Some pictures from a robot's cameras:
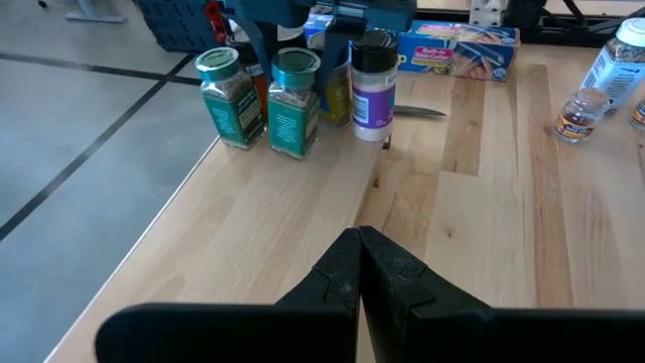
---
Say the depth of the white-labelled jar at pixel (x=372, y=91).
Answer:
0.32 m.
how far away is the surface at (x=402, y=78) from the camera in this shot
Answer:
0.53 m.
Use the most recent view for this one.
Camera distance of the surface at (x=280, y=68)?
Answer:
0.28 m.
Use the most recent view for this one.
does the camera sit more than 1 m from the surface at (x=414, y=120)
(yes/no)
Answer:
No.
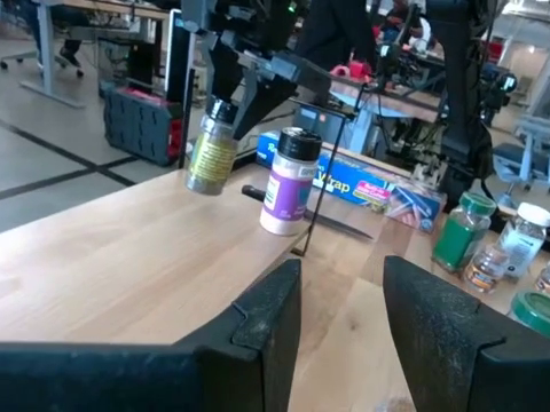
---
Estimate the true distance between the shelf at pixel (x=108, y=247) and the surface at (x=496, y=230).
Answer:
0.64 m.
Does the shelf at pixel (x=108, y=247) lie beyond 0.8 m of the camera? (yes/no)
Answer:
No.
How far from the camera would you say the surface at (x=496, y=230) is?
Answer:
0.65 m.
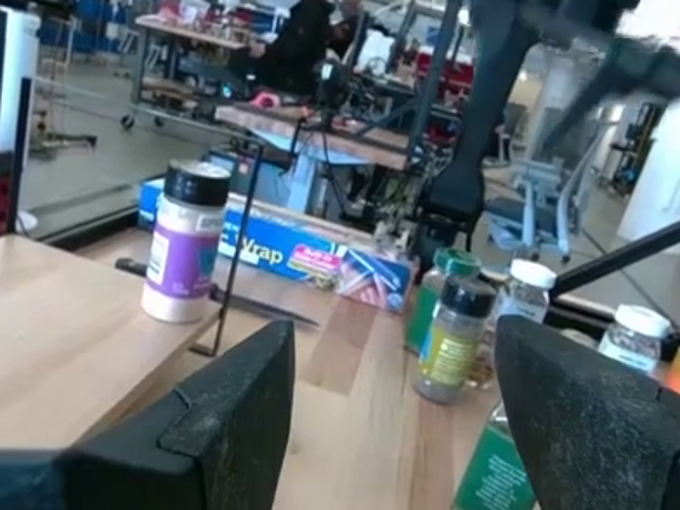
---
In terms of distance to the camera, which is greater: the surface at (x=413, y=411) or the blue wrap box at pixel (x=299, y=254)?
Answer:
The blue wrap box at pixel (x=299, y=254).
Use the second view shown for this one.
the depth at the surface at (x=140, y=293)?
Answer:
0.29 m.
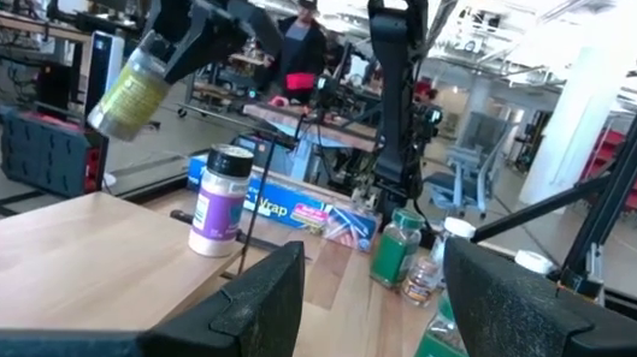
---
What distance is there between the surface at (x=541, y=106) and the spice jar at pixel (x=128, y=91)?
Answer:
4.89 m.
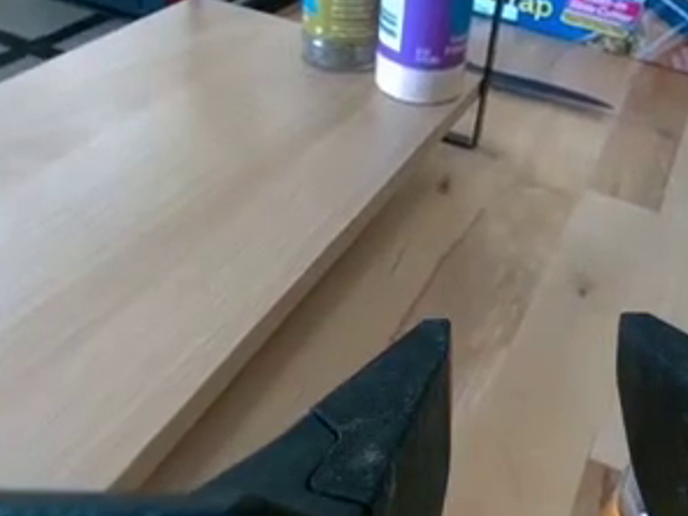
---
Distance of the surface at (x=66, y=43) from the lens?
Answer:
2.27 m.
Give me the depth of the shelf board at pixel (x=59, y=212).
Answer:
0.31 m.
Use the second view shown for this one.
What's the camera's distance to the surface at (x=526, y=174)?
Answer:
2.19 m.
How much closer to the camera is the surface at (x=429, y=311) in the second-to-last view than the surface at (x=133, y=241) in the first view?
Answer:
0.85 m.
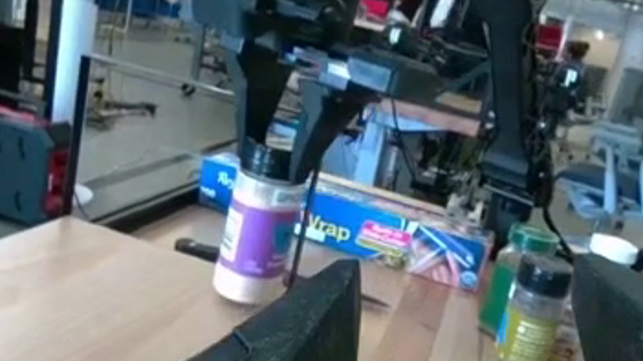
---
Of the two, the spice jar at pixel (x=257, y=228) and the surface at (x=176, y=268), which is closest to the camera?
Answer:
The spice jar at pixel (x=257, y=228).
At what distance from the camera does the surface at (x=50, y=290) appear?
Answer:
0.40 m.
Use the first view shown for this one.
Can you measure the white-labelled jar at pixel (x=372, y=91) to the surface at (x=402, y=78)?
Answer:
0.23 m.
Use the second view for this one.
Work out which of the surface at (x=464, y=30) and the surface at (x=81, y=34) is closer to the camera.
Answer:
The surface at (x=464, y=30).
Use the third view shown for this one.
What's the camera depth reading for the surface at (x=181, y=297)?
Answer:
0.40 m.
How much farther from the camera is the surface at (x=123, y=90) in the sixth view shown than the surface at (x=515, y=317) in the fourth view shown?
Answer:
4.46 m.
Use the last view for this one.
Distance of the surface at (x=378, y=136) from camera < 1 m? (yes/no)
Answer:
No.
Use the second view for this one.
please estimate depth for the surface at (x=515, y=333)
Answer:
0.06 m.
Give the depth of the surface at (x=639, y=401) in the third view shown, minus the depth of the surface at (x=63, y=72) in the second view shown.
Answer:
-3.74 m.
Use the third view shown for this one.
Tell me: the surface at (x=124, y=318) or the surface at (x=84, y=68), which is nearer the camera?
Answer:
The surface at (x=124, y=318).
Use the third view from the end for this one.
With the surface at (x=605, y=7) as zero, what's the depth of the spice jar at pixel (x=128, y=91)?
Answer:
-3.46 m.
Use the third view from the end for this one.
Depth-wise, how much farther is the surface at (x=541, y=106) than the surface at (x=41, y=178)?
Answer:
2.17 m.
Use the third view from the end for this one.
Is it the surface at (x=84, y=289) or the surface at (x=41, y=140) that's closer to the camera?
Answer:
The surface at (x=84, y=289).
